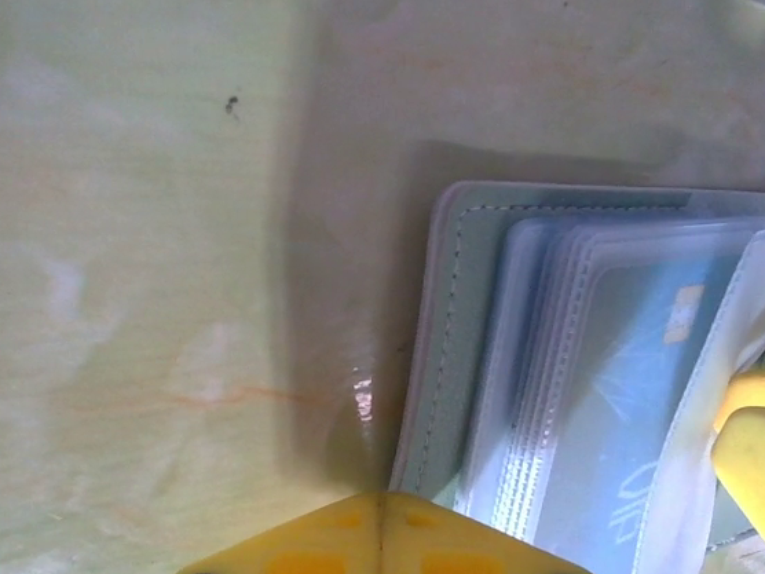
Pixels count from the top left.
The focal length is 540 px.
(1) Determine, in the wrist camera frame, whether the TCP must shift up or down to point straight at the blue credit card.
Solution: up
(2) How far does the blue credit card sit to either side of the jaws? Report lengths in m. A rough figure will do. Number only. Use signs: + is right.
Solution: +0.05
